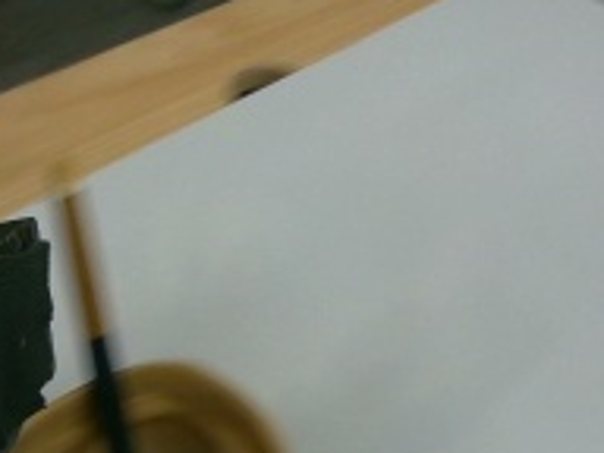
Please report the distance between the lens and the thin dark pencil seen at column 105, row 379. Answer in metres. Just the number.
Answer:
0.167
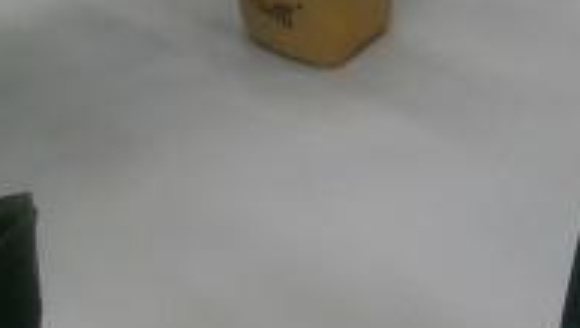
Please report the distance between the lens and the point at column 533, row 142. Answer in metres. Just the number.
Answer:
0.301
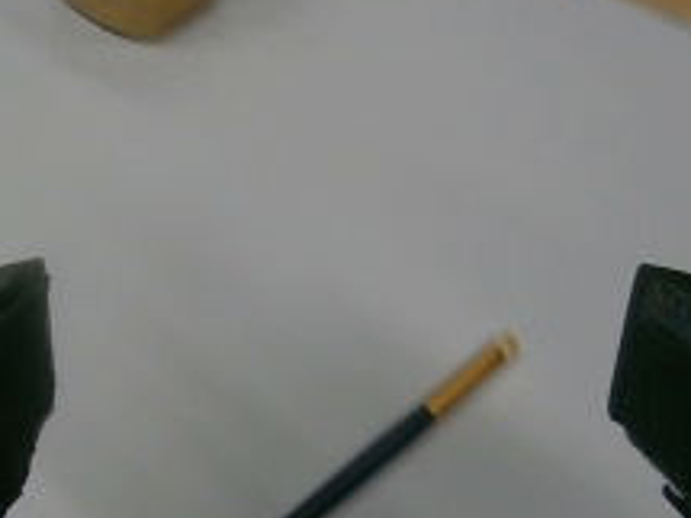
Please report the distance between the lens and the pencil seen at column 339, row 481. Answer in metres. Just the number.
Answer:
0.217
